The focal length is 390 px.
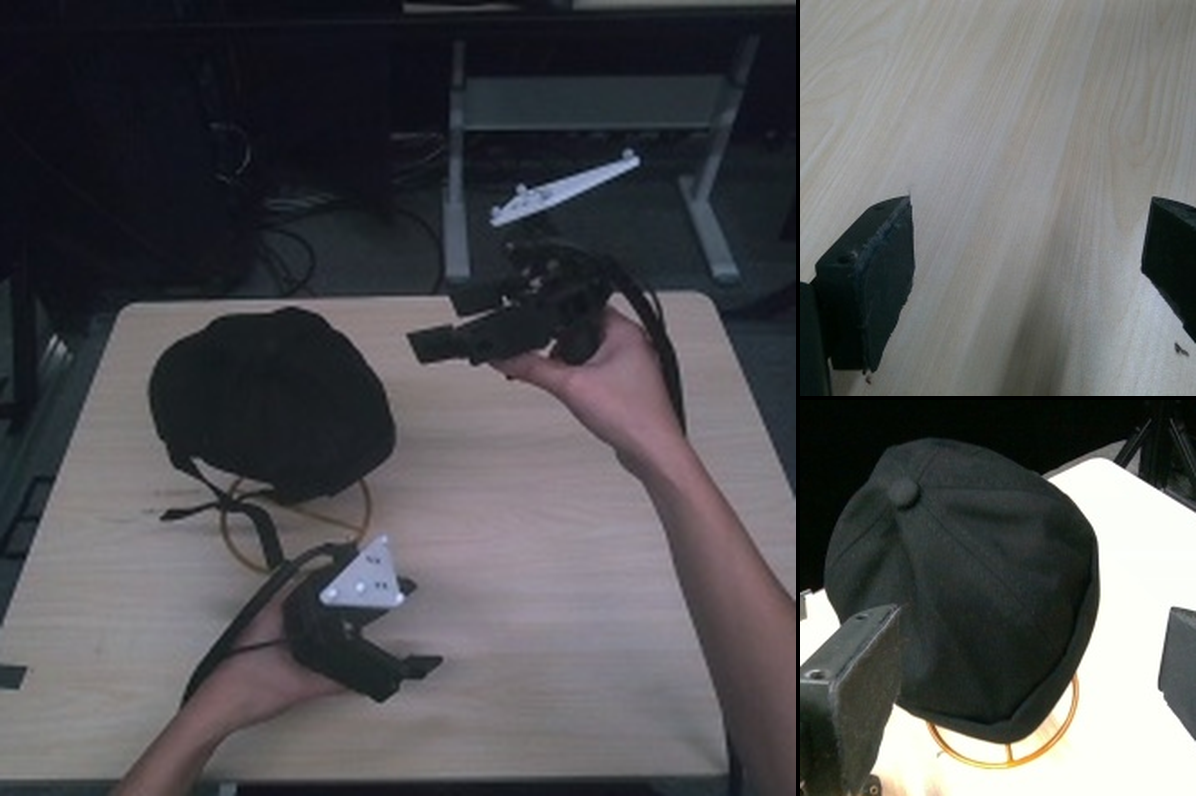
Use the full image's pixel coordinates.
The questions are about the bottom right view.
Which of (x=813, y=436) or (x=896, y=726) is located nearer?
(x=896, y=726)

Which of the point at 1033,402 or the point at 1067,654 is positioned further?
the point at 1033,402

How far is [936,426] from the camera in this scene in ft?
3.639

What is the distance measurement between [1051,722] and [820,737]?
0.329 metres

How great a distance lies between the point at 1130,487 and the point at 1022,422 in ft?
2.558

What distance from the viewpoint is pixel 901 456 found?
21.2cm

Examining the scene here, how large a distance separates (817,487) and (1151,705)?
1027 mm

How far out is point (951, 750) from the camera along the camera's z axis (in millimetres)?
371

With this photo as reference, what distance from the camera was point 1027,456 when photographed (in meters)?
1.333

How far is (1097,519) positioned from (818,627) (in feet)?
1.316

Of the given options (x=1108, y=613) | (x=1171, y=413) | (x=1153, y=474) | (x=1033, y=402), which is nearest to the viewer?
(x=1108, y=613)

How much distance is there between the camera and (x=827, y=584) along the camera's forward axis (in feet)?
0.786

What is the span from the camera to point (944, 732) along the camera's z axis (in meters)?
0.386

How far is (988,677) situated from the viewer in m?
0.203

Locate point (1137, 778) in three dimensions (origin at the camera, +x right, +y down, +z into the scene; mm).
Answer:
(116, 151, 326)

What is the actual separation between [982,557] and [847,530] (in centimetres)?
9.0

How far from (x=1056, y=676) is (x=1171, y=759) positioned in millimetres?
183

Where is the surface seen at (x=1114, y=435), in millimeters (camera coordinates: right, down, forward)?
(423, -594, 1432)

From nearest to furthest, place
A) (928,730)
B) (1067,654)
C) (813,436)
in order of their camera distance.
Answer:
(1067,654) → (928,730) → (813,436)

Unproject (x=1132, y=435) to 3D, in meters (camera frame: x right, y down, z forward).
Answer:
(0.477, -0.581, 1.399)

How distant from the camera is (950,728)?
0.225 metres

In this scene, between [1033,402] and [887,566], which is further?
[1033,402]

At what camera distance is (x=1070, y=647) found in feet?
0.732
